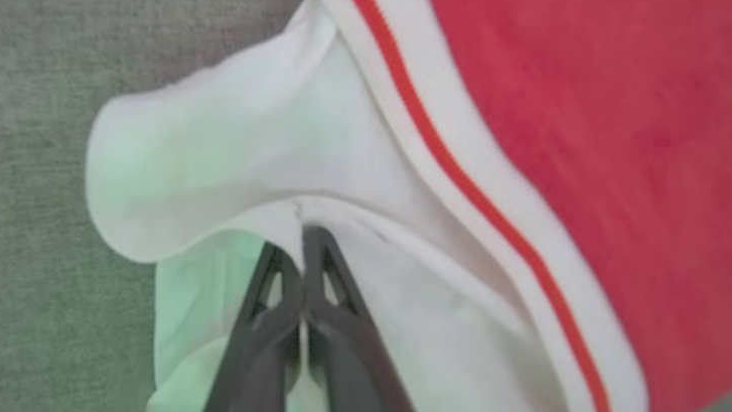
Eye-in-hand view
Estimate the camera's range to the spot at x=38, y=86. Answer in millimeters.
It's about 102 millimeters away.
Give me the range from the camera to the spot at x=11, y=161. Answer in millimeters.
103 millimeters.
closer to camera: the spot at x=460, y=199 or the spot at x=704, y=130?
The spot at x=460, y=199 is closest.
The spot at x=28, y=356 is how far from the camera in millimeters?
It's 115 millimeters away.
